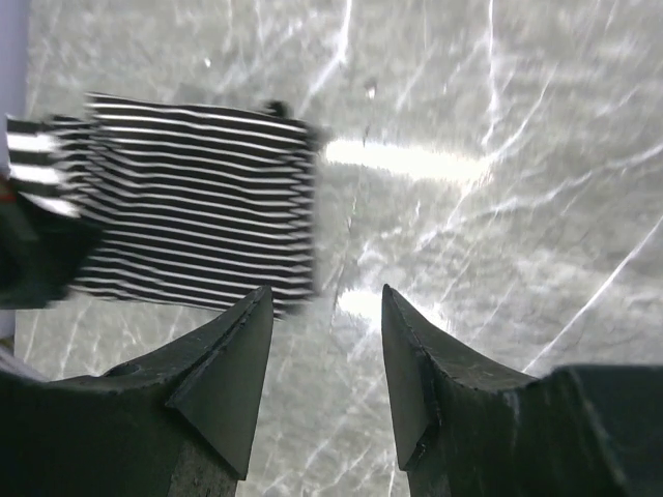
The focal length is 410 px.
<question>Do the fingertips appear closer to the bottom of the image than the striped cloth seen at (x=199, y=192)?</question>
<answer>Yes.</answer>
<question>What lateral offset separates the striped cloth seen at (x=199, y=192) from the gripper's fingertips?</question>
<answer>Close to 126 mm left.</answer>
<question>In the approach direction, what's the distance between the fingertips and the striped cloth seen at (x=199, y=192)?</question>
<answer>I'd say 198 mm.</answer>
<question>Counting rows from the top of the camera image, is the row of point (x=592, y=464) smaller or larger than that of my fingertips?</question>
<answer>The row number is larger for point (x=592, y=464).</answer>
